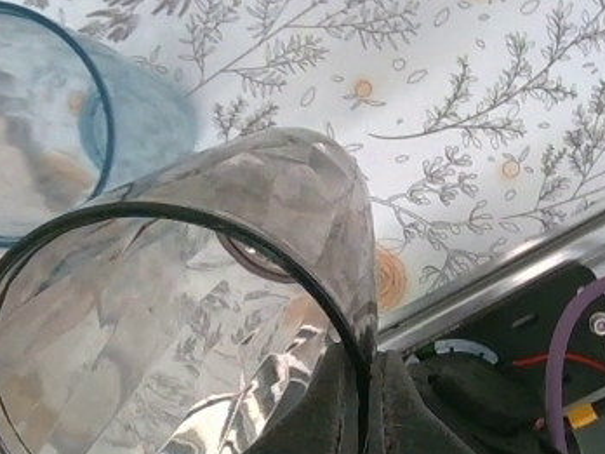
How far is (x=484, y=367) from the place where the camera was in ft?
0.960

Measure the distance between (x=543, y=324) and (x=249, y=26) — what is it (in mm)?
224

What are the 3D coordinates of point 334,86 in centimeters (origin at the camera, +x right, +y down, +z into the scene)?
(1.8, -7.4, 36.7)

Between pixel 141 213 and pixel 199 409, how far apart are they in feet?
0.245

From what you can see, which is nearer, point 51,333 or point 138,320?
point 51,333

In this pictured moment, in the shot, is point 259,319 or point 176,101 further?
point 176,101

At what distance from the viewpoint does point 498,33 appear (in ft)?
1.154

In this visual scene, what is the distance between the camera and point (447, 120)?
361 mm

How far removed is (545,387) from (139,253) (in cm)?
25.5

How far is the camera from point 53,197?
15.50 inches

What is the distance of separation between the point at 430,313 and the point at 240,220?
26.1cm

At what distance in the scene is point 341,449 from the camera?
87 millimetres

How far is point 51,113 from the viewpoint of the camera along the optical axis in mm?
389

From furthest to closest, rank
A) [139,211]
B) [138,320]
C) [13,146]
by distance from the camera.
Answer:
[13,146] > [138,320] > [139,211]

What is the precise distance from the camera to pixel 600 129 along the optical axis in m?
0.351

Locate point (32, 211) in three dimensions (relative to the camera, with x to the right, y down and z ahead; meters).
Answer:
(-0.147, -0.008, 0.394)

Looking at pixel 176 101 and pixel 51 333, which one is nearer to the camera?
pixel 51 333

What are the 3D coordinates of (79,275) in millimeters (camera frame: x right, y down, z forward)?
(-53, 12, 169)

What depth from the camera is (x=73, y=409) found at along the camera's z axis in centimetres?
16.7

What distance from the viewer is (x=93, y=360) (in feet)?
0.577

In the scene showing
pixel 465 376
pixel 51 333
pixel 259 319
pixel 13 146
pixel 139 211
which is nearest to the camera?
pixel 139 211

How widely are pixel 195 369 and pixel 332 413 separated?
10.2 centimetres

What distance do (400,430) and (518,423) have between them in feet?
0.589
